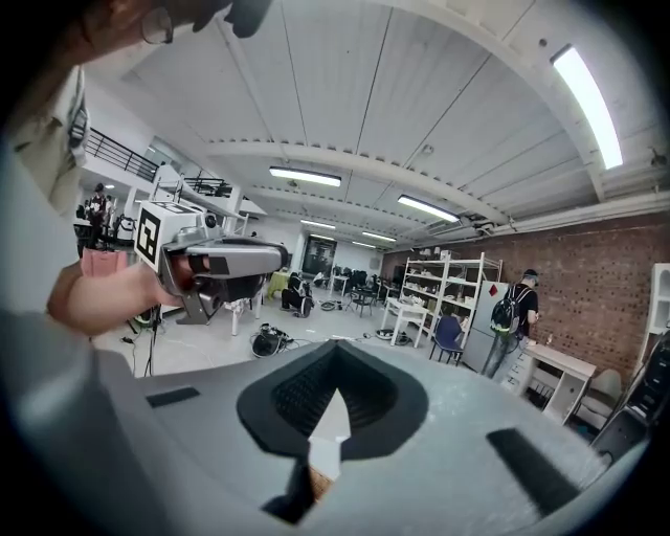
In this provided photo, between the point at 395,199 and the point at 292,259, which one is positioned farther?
the point at 292,259

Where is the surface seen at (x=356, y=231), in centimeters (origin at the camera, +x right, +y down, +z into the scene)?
(65.4, -107.7, 521.7)

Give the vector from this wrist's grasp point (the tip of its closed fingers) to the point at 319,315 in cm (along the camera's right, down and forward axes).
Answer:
(-40.4, 118.8, 355.6)

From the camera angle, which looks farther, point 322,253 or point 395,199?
point 322,253

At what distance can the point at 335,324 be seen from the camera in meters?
3.32

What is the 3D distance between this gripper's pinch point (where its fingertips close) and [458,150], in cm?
242.7

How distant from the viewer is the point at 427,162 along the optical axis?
1.83 metres

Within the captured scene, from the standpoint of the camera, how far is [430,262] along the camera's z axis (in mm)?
3847

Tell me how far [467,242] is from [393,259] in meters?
2.65

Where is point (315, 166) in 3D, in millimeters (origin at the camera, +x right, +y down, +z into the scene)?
(-389, -1765, 2600)

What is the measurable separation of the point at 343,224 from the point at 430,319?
152.71 inches

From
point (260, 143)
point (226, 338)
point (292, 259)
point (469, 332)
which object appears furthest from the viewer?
point (292, 259)

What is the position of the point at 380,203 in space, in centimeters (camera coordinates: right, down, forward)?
(106.7, -148.0, 366.3)

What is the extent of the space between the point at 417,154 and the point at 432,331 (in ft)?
11.63

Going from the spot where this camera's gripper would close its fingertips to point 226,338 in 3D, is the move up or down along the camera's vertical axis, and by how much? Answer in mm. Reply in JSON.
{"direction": "down", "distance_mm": 996}

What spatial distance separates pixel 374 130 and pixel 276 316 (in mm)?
3513

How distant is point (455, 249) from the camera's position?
3.70m

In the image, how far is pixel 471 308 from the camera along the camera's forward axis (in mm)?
2262

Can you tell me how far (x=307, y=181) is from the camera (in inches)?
128.07

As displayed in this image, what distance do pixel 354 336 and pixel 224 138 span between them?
4.27m

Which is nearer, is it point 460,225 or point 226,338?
point 226,338

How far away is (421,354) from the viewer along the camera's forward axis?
2447 mm

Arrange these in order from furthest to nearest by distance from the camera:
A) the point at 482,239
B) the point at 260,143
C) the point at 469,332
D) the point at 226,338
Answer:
the point at 482,239, the point at 469,332, the point at 260,143, the point at 226,338

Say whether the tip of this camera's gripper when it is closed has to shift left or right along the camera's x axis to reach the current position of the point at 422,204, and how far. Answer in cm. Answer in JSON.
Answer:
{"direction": "right", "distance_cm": 141.3}

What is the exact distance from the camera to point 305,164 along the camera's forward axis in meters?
2.57

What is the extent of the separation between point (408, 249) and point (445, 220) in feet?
7.63

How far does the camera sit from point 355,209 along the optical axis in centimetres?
412.0
